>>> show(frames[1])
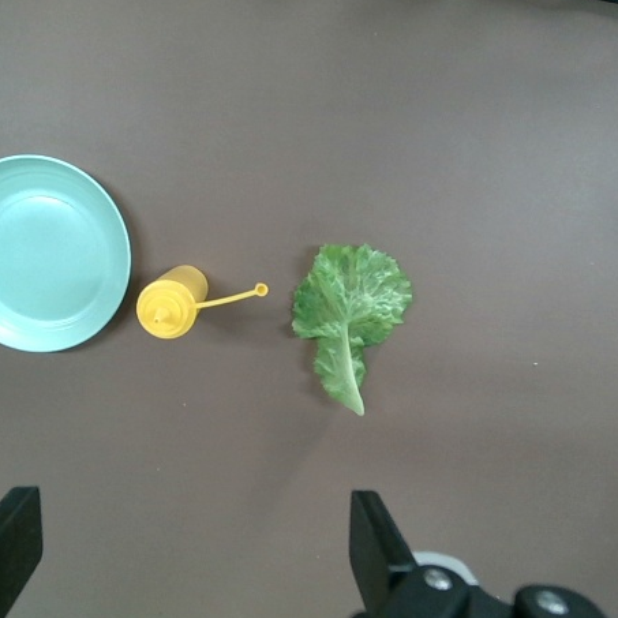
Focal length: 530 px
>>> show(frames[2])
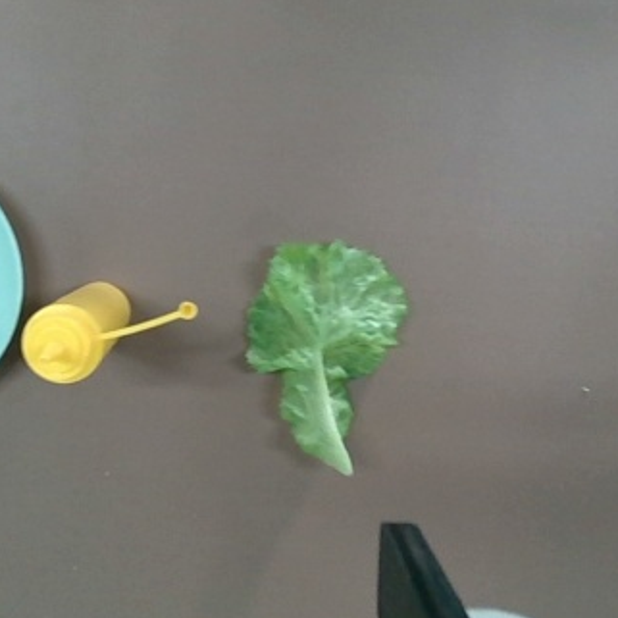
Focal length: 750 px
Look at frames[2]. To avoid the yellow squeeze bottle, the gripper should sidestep right.
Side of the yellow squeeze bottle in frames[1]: left.
